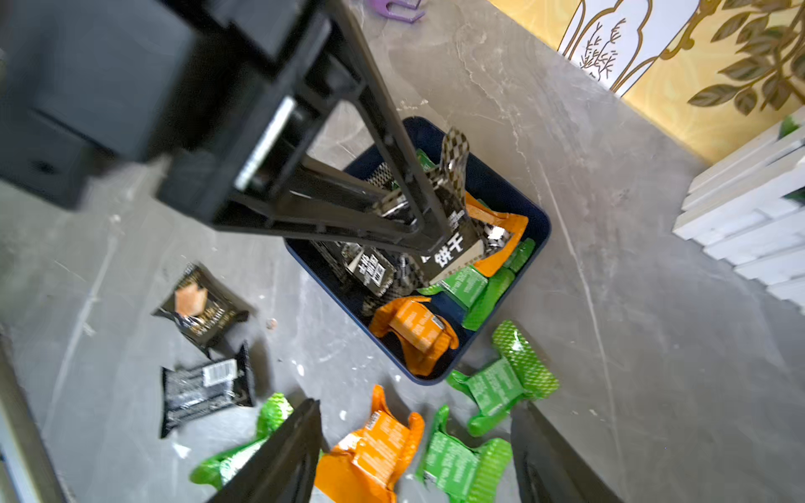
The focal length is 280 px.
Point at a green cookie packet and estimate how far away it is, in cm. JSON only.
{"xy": [465, 472], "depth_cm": 23.1}
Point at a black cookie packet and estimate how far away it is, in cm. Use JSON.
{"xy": [202, 390], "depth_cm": 23.9}
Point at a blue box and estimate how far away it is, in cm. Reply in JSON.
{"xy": [490, 189], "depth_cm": 29.5}
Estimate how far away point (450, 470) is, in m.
0.231
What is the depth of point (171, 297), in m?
0.277
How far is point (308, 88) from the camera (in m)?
0.071
